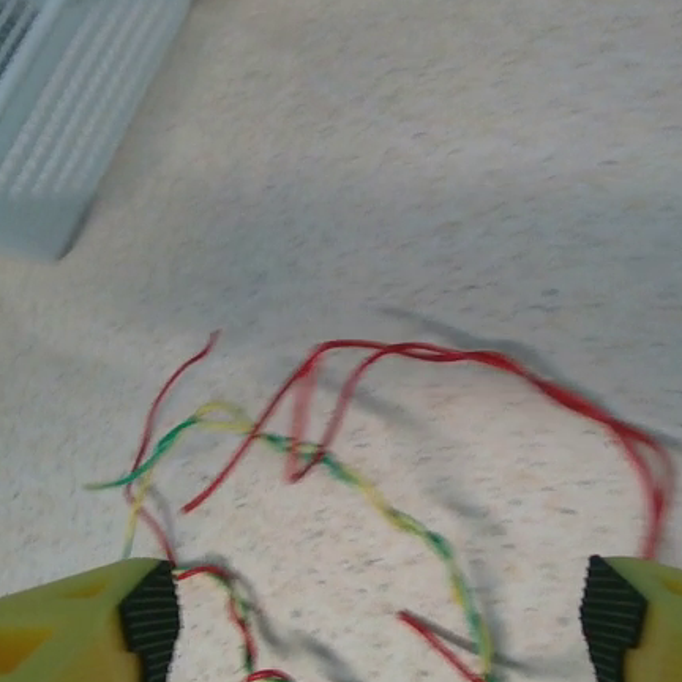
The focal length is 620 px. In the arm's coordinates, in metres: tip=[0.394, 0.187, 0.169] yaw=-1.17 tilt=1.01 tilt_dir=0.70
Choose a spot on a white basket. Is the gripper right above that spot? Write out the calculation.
White basket: pixel (0, 100)
Spot straight below the gripper: (573, 639)
Error right in the picture ~ -0.283 m
Error up in the picture ~ 0.316 m
Picture right, in the arm's axes = (cos(yaw), sin(yaw)) = (cos(-1.17), sin(-1.17)) = (0.390, -0.921)
Picture up, in the arm's axes = (-sin(yaw), cos(yaw)) = (0.921, 0.390)
Move = error right * picture right + error up * picture up = -0.283 * (0.390, -0.921) + 0.316 * (0.921, 0.390) = (0.181, 0.384) m
New position = tip + move = (0.394, 0.187) + (0.181, 0.384) = (0.575, 0.571) m
Distance to move = sqrt(0.181**2 + 0.384**2) = 0.425 m
Lined up (within 0.02 m)? 0.425 >= 0.02, so no
